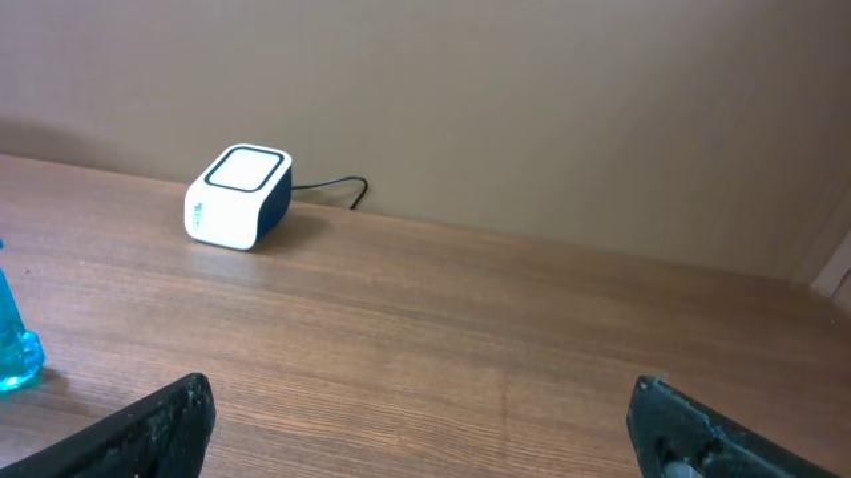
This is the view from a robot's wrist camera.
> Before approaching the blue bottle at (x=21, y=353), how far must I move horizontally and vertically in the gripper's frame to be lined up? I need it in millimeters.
Left 266 millimeters and down 117 millimeters
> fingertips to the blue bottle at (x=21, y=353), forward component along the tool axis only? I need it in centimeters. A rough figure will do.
15 centimeters
